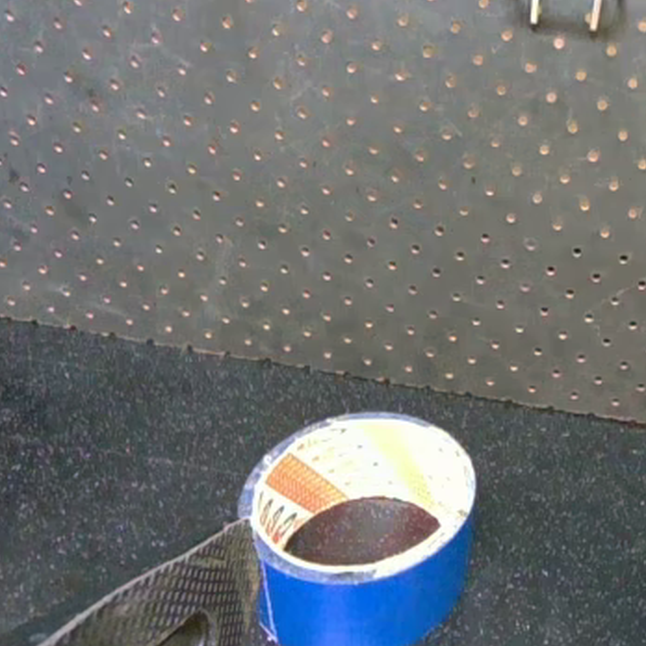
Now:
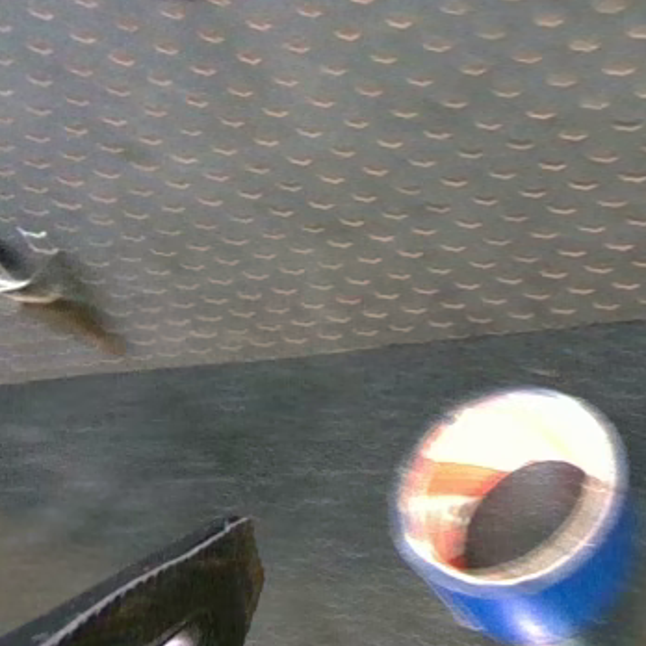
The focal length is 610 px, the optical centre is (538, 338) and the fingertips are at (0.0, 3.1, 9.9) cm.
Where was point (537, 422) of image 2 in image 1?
[402, 447]
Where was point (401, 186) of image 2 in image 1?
[343, 211]
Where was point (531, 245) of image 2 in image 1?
[440, 303]
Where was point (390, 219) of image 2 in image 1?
[319, 237]
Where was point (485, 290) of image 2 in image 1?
[381, 333]
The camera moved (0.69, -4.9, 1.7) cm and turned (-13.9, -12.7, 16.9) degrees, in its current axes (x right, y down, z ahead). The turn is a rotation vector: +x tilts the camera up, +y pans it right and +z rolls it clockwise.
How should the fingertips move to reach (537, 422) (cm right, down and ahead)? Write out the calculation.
Same point in image 1: (402, 447)
Lens distortion: small
Without the rotation = (402, 447) rotated by (13.9, 12.7, -16.9) degrees = (554, 313)
Parallax in y = 313 - 422 = -109 px
Pixels from centre = 313 - 338 = -25 px
Depth = (focal length * move down - pixels from centre * move ahead) / parallax = (610 * (-4.9) - (-25) * 1.7) / (-109) = (-2989 - (-42.5)) / (-109) = -2946.5 / (-109) = 27.0 cm
Right of the camera = (x - centre x) * depth / focal length = (537 - 538) * 27.0 / 610 = 0.0 cm
Down from the camera = (y - centre y) * depth / focal length = (422 - 338) * 27.0 / 610 = 3.7 cm
From the fingertips = (right, down, depth) - fingertips = (0.0, 3.7, 27.0) - (0.0, 3.1, 9.9) = (0.0, 0.6, 17.1) cm
Between the fingers? no
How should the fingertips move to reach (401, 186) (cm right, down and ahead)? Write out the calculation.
Same point in image 1: (343, 211)
Lens distortion: small
Without the rotation = (343, 211) rotated by (13.9, 12.7, -16.9) degrees = (424, 104)
Parallax in y = 104 - 186 = -82 px
Pixels from centre = 104 - 338 = -234 px
Depth = (focal length * move down - pixels from centre * move ahead) / parallax = (610 * (-4.9) - (-234) * 1.7) / (-82) = (-2989 - (-397.8)) / (-82) = -2591.2 / (-82) = 31.6 cm
Right of the camera = (x - centre x) * depth / focal length = (401 - 538) * 31.6 / 610 = -7.1 cm
Down from the camera = (y - centre y) * depth / focal length = (186 - 338) * 31.6 / 610 = -7.9 cm
From the fingertips = (right, down, depth) - fingertips = (-7.1, -7.9, 31.6) - (0.0, 3.1, 9.9) = (-7.1, -11.0, 21.7) cm
Between the fingers? no
